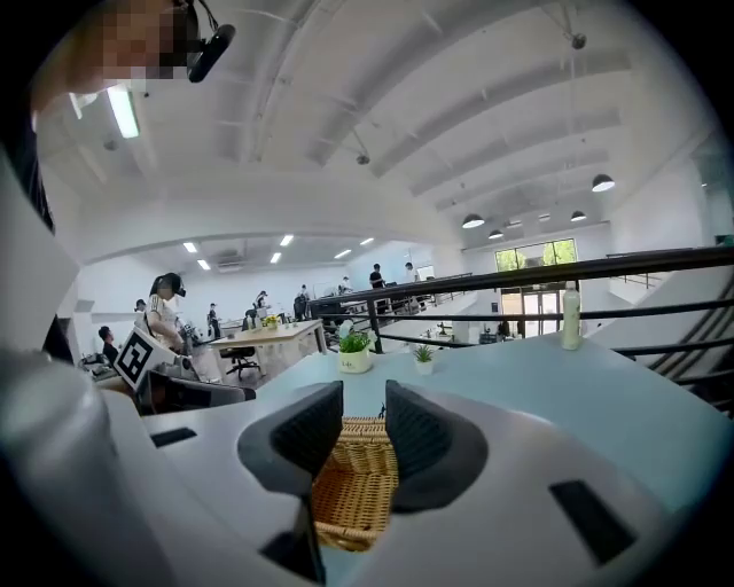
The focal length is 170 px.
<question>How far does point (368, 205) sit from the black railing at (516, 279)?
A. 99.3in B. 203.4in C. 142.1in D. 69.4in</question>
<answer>C</answer>
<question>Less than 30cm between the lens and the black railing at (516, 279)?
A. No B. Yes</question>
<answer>A</answer>
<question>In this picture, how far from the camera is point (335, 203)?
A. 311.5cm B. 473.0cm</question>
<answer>A</answer>
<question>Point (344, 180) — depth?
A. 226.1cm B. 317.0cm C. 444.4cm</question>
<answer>B</answer>
